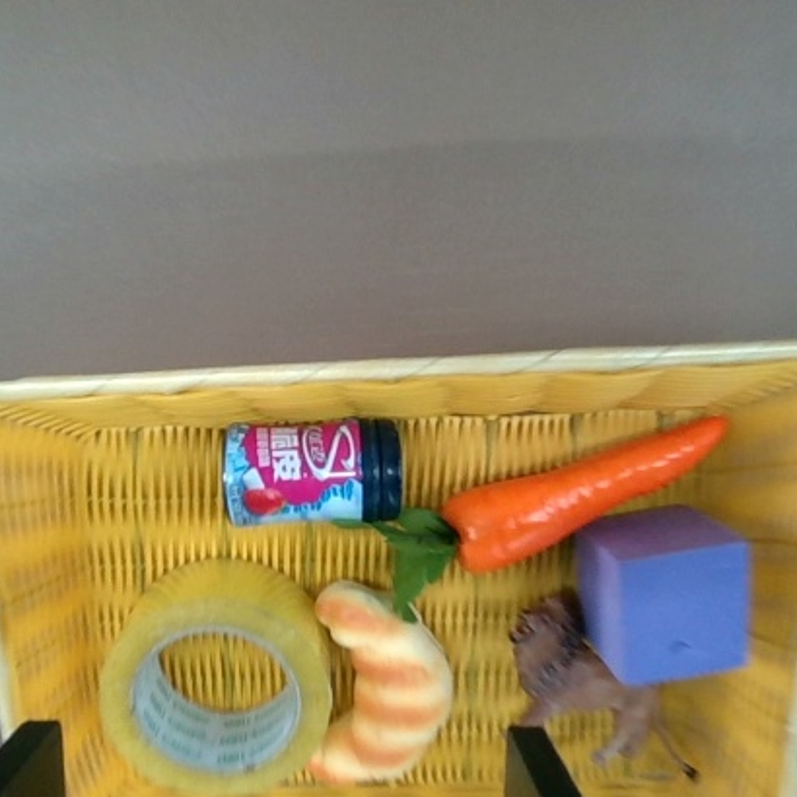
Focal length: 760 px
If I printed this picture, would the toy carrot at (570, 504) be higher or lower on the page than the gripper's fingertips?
The toy carrot at (570, 504) is higher in the picture.
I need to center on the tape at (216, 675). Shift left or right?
Left for the tape at (216, 675).
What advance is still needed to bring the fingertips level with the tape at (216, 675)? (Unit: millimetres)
Around 244mm to go.
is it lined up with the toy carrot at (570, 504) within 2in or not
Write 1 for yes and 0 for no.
0
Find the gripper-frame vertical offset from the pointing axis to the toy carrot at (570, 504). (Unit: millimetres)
Move 21mm up.
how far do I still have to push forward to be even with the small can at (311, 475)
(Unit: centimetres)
17.1cm from the fingertips.
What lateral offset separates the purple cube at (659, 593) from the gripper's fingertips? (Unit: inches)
6.1in to the right, roughly.
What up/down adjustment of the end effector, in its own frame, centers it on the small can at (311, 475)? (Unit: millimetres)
Go 38mm up.
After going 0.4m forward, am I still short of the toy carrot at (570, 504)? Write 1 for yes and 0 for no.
0
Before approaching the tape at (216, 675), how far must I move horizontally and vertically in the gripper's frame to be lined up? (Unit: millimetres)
Go 56mm to the left and 83mm down.
